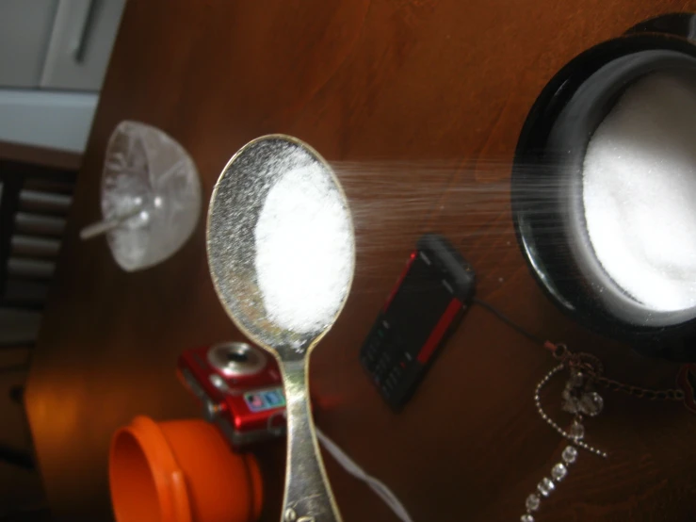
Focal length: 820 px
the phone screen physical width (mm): 30
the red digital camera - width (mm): 76
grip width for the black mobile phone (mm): 40
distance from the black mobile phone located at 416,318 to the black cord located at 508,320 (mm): 55
